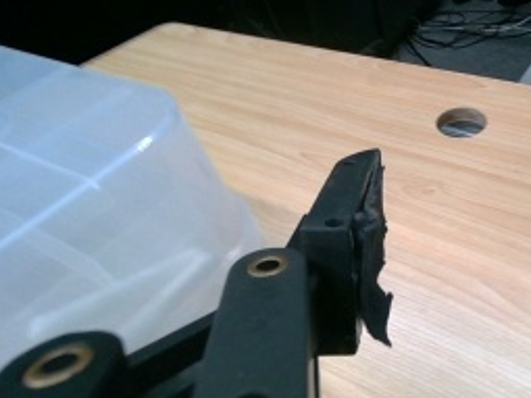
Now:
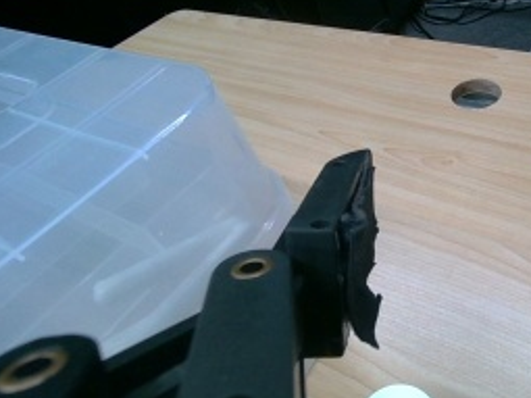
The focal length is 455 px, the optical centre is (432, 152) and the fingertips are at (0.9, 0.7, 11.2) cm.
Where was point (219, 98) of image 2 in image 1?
[186, 123]
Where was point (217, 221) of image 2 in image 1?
[176, 252]
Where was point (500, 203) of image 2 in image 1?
[480, 236]
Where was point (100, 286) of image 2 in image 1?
[38, 322]
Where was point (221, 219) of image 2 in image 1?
[180, 250]
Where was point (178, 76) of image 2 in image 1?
[143, 98]
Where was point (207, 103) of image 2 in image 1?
[171, 128]
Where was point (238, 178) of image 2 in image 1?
[201, 206]
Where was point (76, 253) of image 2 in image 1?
[16, 283]
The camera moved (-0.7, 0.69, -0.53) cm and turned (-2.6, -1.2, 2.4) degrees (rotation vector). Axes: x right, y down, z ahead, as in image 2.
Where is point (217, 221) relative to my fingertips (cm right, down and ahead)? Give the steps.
In image 1: (176, 252)
Lens distortion: small
Without the rotation = (176, 252) rotated by (2.6, 1.2, -2.4) degrees = (195, 240)
Parallax in x = 195 - 217 = -22 px
Pixels from centre = 195 - 432 = -237 px
Depth = (focal length × move right - pixels from centre × move ahead) / parallax = (455 × (-0.7) - (-237) × (-0.53)) / (-22) = (-318.5 - 125.61) / (-22) = -444.11 / (-22) = 20.2 cm
Right of the camera = (x - centre x) × depth / focal length = (217 - 432) × 20.2 / 455 = -9.5 cm
Down from the camera = (y - centre y) × depth / focal length = (221 - 152) × 20.2 / 455 = 3.1 cm
Offset = (right, down, depth) - fingertips = (-9.5, 3.1, 20.2) - (0.9, 0.7, 11.2) = (-10.4, 2.4, 9.0) cm
Would closing now pinch that exact spot? no
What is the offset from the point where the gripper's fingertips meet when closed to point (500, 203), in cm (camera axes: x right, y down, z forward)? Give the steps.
In image 1: (480, 236)
Lens distortion: small
Without the rotation = (480, 236) rotated by (2.6, 1.2, -2.4) degrees = (492, 213)
Parallax in y = 213 - 203 = 10 px
Pixels from centre = 213 - 152 = 61 px
Depth = (focal length × move down - pixels from centre × move ahead) / parallax = (455 × 0.69 - 61 × (-0.53)) / 10 = (313.95 - (-32.33)) / 10 = 346.28 / 10 = 34.6 cm
Right of the camera = (x - centre x) × depth / focal length = (500 - 432) × 34.6 / 455 = 5.2 cm
Down from the camera = (y - centre y) × depth / focal length = (203 - 152) × 34.6 / 455 = 3.9 cm
Offset = (right, down, depth) - fingertips = (5.2, 3.9, 34.6) - (0.9, 0.7, 11.2) = (4.3, 3.2, 23.4) cm
Would closing now pinch that exact spot? no
